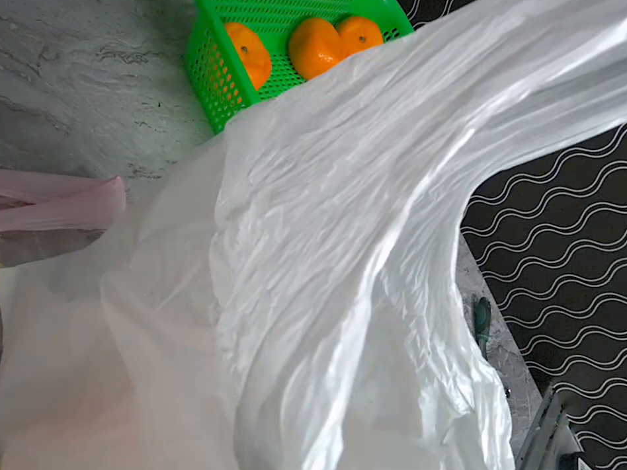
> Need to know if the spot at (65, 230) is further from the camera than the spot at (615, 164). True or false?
False
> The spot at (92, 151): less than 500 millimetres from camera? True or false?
True
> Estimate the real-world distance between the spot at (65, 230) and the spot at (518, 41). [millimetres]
About 334 millimetres
